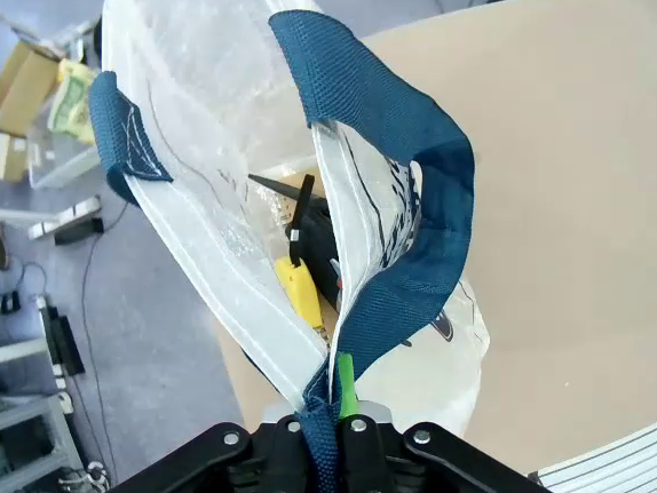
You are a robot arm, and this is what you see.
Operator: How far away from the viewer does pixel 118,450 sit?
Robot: The depth is 152.2 cm.
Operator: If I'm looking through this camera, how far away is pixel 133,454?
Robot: Somewhere near 150.3 cm.
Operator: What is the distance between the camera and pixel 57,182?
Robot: Somewhere near 154.1 cm.
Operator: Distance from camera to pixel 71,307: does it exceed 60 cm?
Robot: yes
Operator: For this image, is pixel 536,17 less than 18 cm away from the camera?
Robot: no
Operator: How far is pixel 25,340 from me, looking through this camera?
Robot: I'd estimate 164.3 cm.
